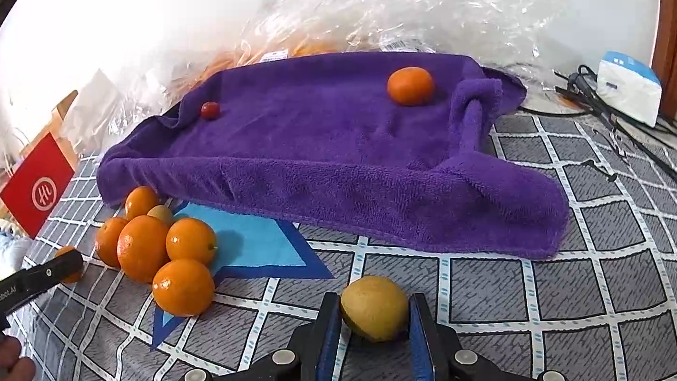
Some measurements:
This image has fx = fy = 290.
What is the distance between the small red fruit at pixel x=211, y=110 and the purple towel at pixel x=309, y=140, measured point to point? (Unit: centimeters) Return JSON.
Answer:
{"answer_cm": 15.7}
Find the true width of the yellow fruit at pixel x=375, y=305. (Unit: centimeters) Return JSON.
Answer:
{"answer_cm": 2.6}
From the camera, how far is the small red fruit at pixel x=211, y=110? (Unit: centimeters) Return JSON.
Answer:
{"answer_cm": 27.3}
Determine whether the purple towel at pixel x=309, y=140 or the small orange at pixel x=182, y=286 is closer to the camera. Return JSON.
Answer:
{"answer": "small orange"}
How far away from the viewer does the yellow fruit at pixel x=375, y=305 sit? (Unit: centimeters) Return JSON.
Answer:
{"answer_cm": 10.6}
